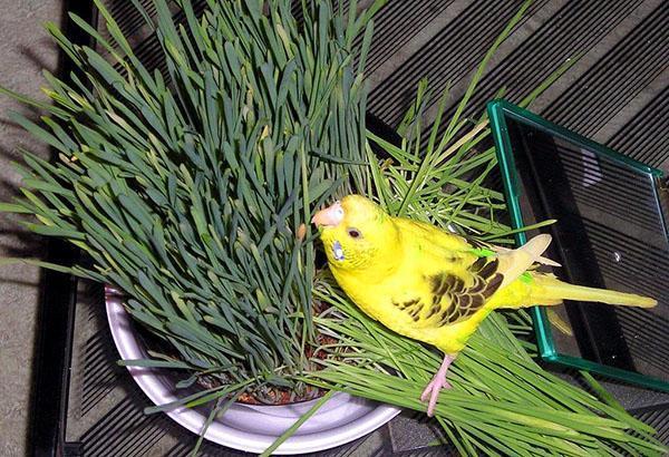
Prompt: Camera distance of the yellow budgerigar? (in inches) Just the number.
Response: 25.5

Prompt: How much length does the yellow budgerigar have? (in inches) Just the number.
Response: 6.7

